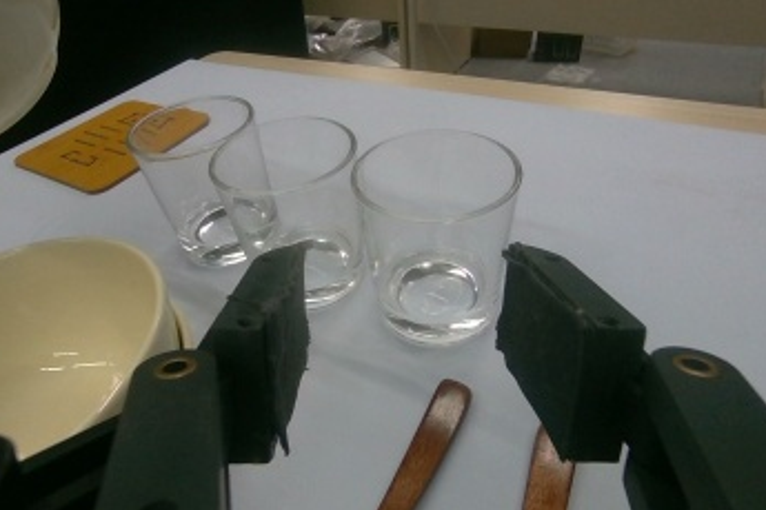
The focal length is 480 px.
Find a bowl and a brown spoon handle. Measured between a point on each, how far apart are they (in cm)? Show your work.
Bowl: pixel (27, 331), depth ≈ 19.6 cm
Brown spoon handle: pixel (549, 471), depth ≈ 18.6 cm
Gap in the image plane ≈ 21.6 cm
Depth gap = 19.6 - 18.6 = 1.0 cm
Straight-line distance = √(gap in the image plane² + depth gap²) = √(21.6² + 1.0²) = 21.6 cm
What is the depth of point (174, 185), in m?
0.27
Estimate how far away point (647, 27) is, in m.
1.40
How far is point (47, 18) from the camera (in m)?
0.17
